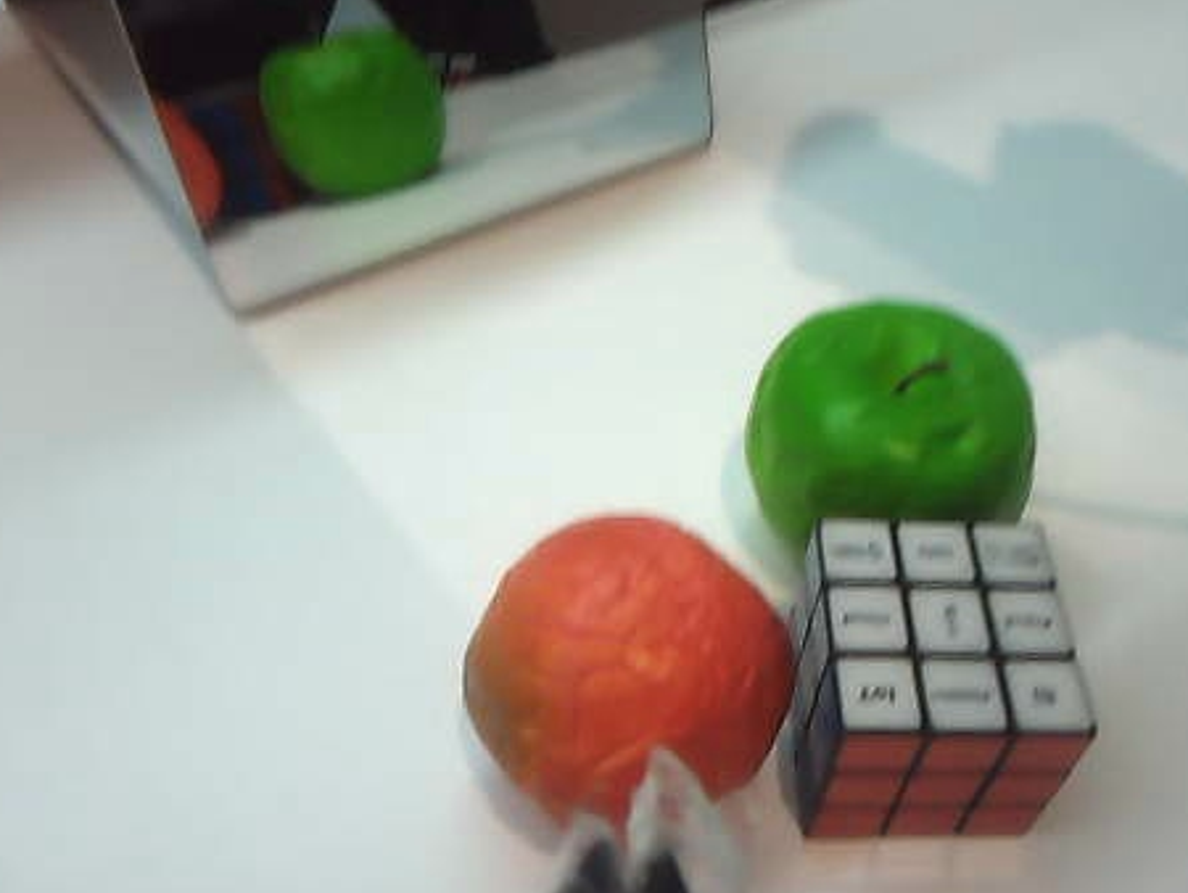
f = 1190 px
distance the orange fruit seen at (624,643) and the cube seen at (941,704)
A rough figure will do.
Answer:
7 centimetres
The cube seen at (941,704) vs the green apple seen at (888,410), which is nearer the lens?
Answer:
The cube
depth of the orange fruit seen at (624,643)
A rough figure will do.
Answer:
25 centimetres
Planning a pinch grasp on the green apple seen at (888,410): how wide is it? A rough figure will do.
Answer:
7 centimetres
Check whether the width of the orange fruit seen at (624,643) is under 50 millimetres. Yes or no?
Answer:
No
